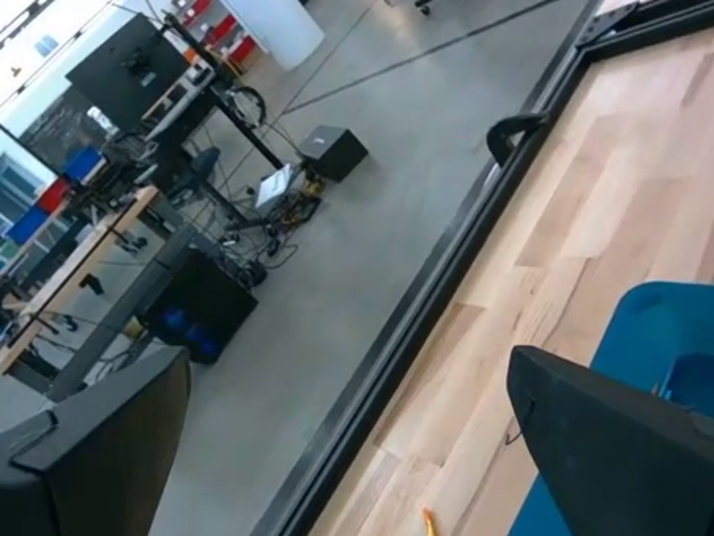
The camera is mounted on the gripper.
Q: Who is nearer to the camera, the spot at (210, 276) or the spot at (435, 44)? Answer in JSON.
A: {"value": "spot at (210, 276)"}
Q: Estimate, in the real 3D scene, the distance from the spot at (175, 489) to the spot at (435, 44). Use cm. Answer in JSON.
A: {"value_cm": 350}
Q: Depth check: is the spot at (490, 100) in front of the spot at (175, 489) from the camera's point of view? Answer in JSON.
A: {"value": false}
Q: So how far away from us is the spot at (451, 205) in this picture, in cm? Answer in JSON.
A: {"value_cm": 243}
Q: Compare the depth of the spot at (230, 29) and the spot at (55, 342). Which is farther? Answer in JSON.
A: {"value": "spot at (230, 29)"}
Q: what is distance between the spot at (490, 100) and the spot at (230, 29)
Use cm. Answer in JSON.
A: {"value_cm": 340}
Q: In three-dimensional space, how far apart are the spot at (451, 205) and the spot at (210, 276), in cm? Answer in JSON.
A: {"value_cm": 133}
